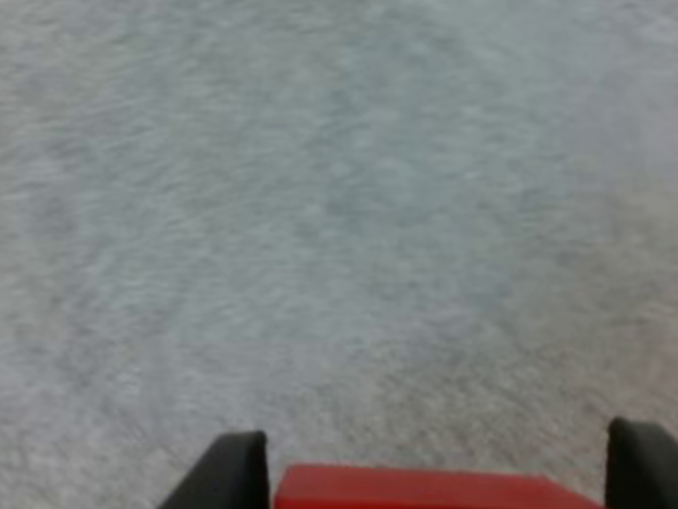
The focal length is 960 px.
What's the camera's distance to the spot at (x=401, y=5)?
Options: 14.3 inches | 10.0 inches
10.0 inches
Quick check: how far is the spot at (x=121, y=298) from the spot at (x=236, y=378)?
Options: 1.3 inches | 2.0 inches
1.3 inches
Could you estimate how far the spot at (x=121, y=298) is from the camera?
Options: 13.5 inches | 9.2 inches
9.2 inches
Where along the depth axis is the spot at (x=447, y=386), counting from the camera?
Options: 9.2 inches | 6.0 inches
9.2 inches
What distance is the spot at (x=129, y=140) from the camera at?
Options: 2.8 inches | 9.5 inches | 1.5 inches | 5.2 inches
9.5 inches
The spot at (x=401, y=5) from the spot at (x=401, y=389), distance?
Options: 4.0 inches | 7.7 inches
4.0 inches
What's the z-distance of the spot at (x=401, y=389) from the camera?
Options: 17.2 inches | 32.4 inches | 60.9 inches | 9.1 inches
9.1 inches
